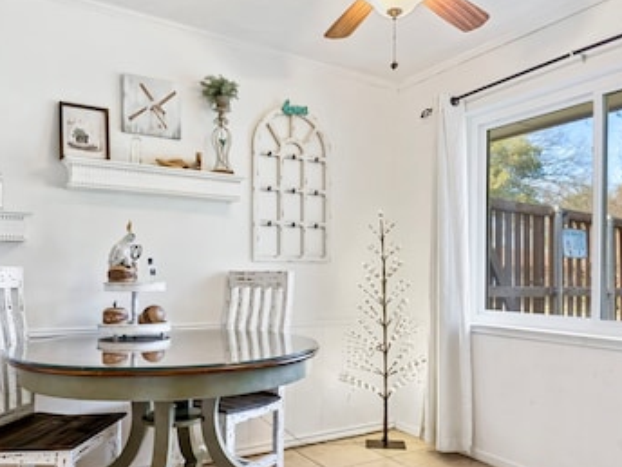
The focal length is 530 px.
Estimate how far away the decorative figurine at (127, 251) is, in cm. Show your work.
Opposite edges: (129, 220), (120, 283)
True size ≈ 29.4 cm
Size in pixels = sqrt((129 - 120)^2 + (283 - 220)^2) = 64 px
Depth = focal length * true size / size in pixels = 530 * 29.4 / 64 = 243.5 cm
